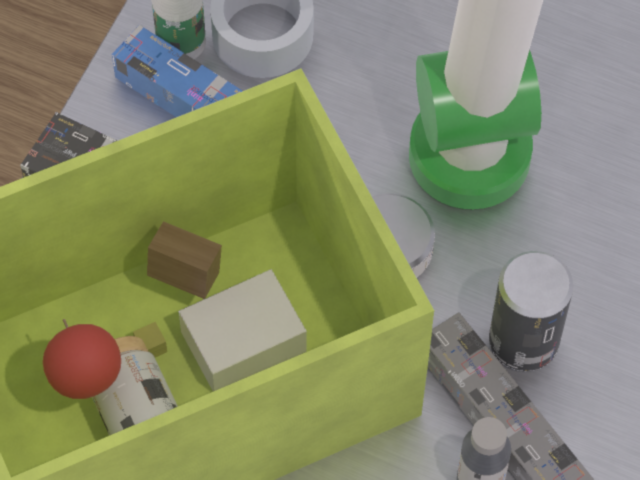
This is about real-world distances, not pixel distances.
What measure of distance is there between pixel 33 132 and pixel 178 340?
1231 millimetres

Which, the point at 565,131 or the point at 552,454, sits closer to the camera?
the point at 552,454

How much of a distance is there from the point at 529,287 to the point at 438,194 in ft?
0.652

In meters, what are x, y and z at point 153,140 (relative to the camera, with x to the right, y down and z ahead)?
(-0.143, -0.086, 1.849)

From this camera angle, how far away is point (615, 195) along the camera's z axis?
81.61 inches

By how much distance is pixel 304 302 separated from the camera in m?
2.014

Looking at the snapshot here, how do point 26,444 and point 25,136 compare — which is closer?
point 26,444

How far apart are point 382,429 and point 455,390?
0.247ft

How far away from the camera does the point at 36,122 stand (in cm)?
317.2

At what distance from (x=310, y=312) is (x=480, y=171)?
0.212m

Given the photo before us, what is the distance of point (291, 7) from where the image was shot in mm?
2157

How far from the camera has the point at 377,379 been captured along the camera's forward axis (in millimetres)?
1842

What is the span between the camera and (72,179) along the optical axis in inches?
72.55

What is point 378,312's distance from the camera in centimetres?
191.8

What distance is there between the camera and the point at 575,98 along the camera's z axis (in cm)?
212.4

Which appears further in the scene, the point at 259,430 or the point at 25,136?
the point at 25,136

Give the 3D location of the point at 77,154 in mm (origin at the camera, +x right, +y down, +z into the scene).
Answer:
(-230, -81, 2035)
